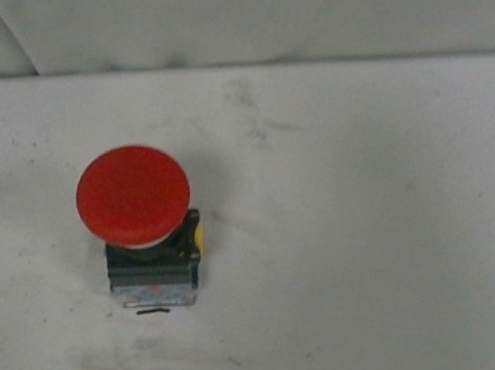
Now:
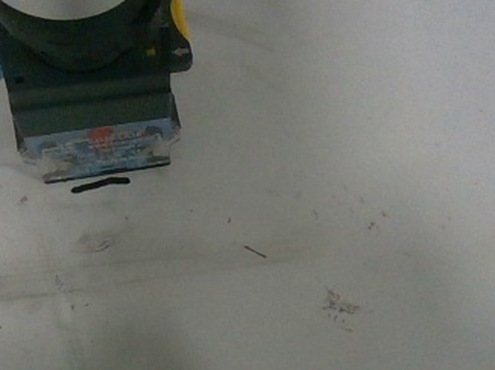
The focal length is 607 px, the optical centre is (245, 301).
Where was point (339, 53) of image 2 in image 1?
[309, 247]
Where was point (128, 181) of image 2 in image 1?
[168, 311]
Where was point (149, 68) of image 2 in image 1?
[179, 262]
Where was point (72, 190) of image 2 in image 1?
[136, 312]
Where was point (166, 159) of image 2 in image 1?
[192, 301]
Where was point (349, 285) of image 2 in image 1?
out of view
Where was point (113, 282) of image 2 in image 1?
[150, 368]
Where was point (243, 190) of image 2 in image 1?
[234, 324]
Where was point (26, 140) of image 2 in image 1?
[114, 287]
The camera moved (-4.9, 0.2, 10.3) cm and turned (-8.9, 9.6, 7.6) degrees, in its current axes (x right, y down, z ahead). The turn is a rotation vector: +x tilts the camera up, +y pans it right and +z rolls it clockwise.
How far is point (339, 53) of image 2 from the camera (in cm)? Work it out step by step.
Match in image 1: (309, 247)
Lens distortion: small
Corrected for the turn = (309, 247) rotated by (8.9, -9.6, -7.6) degrees = (193, 149)
Parallax in x = 193 - 339 = -146 px
Pixels from centre = 193 - 245 = -52 px
Depth = (focal length × move right - pixels from centre × move ahead) / parallax = (607 × (-4.9) - (-52) × 10.3) / (-146) = (-2974.3 - (-535.6)) / (-146) = -2438.7 / (-146) = 16.7 cm
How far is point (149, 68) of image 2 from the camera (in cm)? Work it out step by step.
Match in image 1: (179, 262)
Lens distortion: small
Corrected for the turn = (179, 262) rotated by (8.9, -9.6, -7.6) degrees = (59, 179)
Parallax in y = 179 - 68 = 111 px
Pixels from centre = 179 - 301 = -122 px
Depth = (focal length × move down - pixels from centre × move ahead) / parallax = (607 × 0.2 - (-122) × 10.3) / 111 = (121.4 - (-1256.6)) / 111 = 1378 / 111 = 12.4 cm
